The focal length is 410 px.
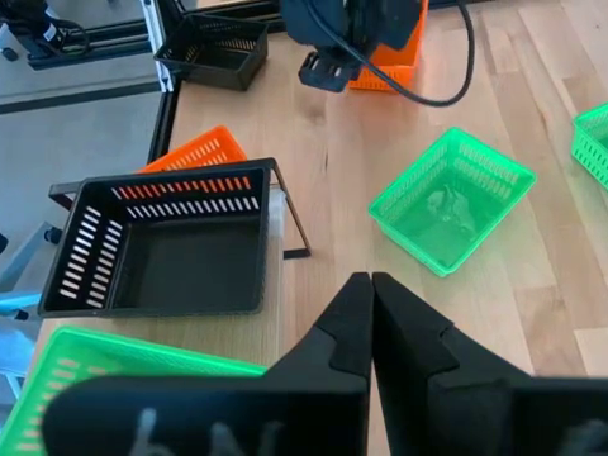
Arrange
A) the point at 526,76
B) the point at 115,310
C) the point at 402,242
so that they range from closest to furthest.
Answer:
the point at 115,310
the point at 402,242
the point at 526,76

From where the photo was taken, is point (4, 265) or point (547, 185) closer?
point (547, 185)

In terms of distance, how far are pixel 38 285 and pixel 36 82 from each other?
112.8cm

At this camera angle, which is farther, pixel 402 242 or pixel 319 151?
pixel 319 151

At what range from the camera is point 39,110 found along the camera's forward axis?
6.323ft

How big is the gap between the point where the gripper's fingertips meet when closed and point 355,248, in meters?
0.377

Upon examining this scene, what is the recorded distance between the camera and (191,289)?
335 millimetres

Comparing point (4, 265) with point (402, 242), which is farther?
point (4, 265)

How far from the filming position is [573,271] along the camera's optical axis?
421 millimetres

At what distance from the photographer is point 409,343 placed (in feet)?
0.222

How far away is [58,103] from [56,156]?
332 millimetres

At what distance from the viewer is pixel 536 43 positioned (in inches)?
22.94

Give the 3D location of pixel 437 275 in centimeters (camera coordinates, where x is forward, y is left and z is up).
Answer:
(44.7, -14.9, -5.3)

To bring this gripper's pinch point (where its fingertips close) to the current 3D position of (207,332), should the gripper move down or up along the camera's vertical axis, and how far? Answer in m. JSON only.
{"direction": "down", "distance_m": 0.059}

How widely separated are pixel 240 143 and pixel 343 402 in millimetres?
585

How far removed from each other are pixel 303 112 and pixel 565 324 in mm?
430

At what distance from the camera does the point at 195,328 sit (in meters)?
0.308

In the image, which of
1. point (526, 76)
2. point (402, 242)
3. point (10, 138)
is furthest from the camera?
point (10, 138)

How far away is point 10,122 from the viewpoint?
1923 millimetres

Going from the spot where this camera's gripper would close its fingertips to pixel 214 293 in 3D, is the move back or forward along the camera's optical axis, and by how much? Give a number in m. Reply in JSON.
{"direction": "forward", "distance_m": 0.219}

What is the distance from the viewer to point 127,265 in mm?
356

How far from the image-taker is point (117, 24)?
29.89 inches

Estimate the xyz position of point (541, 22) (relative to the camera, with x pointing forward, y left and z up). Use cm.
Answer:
(60.1, -36.6, 31.7)

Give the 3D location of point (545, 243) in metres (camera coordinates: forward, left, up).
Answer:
(0.441, -0.270, -0.018)

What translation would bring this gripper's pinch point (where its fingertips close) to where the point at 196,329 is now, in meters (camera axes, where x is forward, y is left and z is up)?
(0.199, 0.095, -0.058)

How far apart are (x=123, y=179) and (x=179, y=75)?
1.279 feet

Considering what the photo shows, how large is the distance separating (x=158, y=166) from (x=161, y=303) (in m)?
0.244
